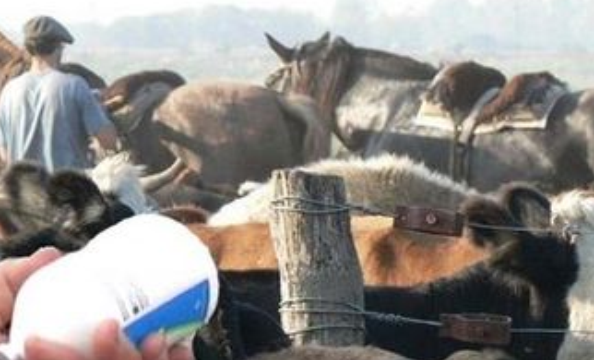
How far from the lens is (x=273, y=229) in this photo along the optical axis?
7.42 meters

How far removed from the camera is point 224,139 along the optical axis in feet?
62.2

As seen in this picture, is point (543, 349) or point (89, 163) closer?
point (543, 349)

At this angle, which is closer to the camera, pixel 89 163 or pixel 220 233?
pixel 220 233

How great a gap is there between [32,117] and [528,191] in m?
3.91

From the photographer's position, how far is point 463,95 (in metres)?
19.1

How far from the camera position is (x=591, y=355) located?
25.3ft

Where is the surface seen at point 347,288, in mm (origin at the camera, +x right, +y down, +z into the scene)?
(161, 345, 7373)

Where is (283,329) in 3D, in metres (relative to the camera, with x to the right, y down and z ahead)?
(-0.04, 0.46, 7.13)

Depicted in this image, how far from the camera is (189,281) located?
2.21 m

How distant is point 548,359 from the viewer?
25.8 feet

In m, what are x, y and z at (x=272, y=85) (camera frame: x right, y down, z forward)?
(-0.22, -0.84, 20.74)

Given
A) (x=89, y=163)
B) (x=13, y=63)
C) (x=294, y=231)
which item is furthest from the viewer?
(x=13, y=63)

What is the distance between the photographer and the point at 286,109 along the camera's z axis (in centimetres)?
1931

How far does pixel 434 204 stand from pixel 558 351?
2.77 meters

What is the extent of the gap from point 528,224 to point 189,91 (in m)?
11.2

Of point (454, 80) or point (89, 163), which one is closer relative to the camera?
point (89, 163)

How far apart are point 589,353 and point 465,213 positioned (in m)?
0.72

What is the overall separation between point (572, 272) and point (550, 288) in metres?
0.11

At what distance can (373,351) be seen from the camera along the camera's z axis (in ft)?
19.6

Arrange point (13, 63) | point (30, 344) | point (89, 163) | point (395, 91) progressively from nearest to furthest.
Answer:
point (30, 344) < point (89, 163) < point (13, 63) < point (395, 91)

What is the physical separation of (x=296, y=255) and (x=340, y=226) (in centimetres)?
18

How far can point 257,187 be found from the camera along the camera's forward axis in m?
11.5
